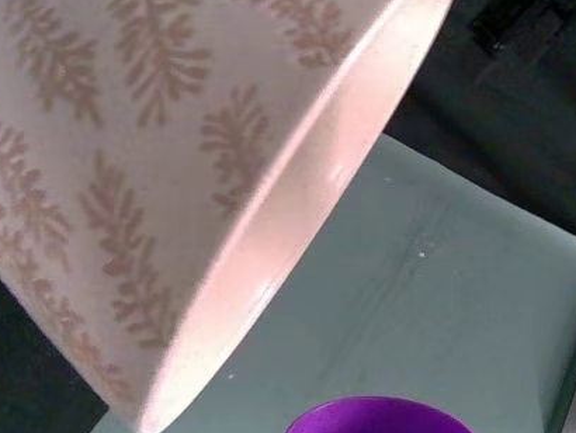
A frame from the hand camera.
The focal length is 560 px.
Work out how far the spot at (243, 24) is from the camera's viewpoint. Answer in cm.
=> 8.7
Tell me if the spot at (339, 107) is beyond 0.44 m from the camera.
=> No
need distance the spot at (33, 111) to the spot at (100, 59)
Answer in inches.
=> 0.6
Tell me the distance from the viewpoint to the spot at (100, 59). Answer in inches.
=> 3.6
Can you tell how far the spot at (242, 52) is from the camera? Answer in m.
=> 0.084
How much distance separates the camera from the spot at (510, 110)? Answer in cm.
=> 86.4
